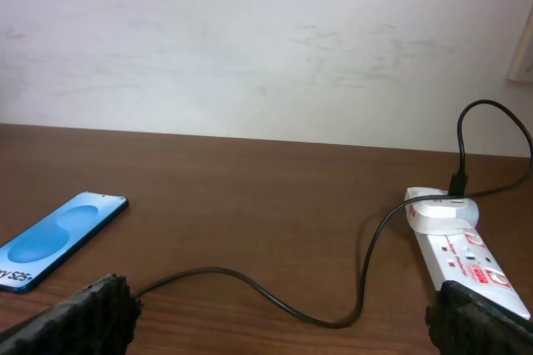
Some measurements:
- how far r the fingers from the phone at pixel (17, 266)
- 346 millimetres.
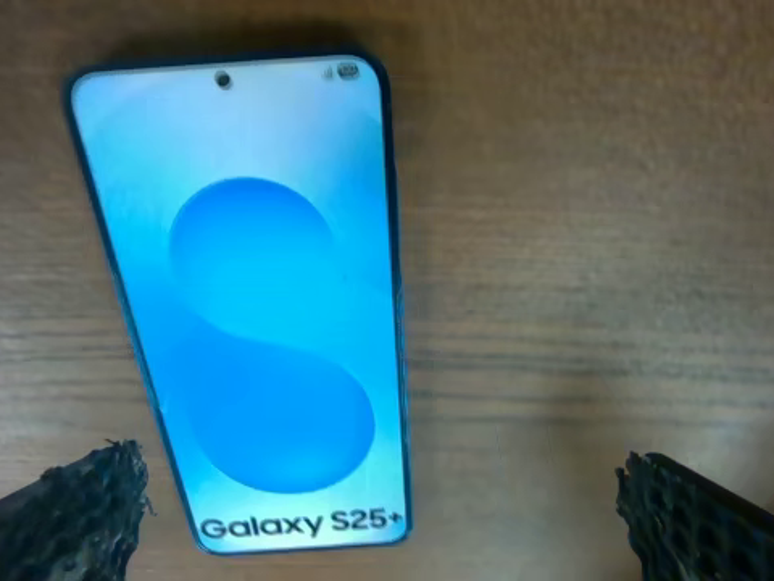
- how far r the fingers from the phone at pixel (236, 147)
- 82 millimetres.
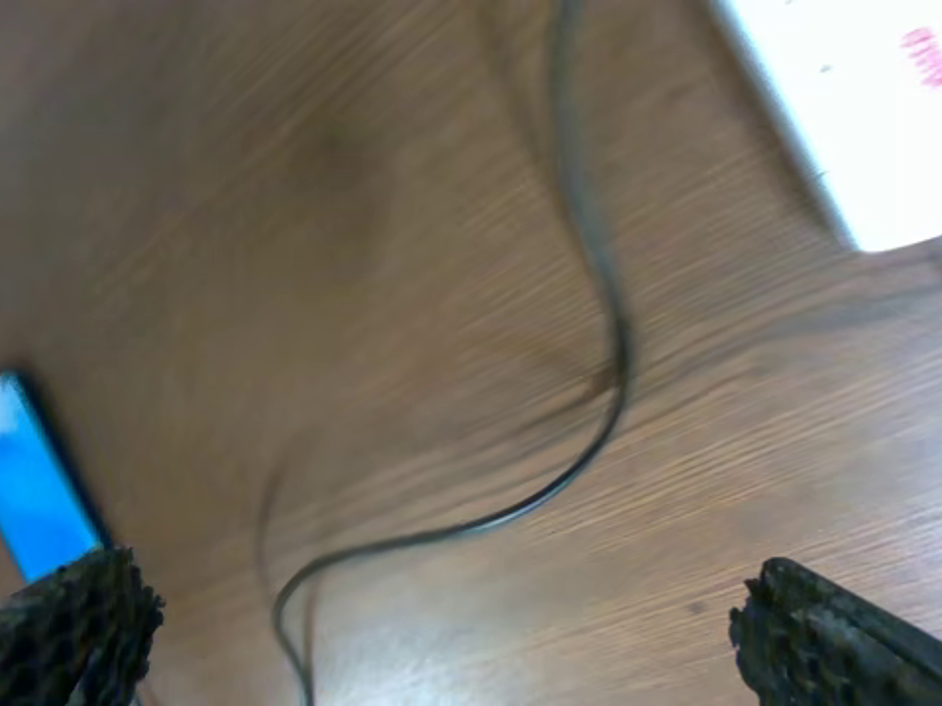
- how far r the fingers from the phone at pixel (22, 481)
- 357 millimetres.
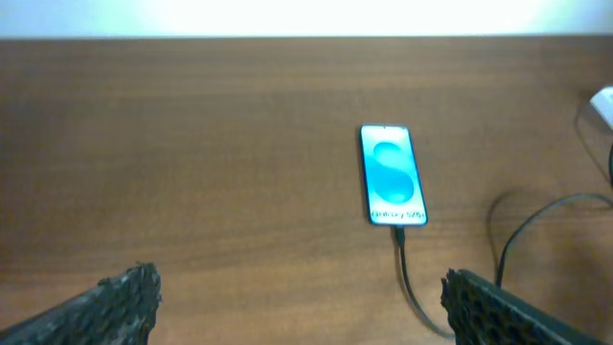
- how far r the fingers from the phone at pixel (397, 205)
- 329 millimetres.
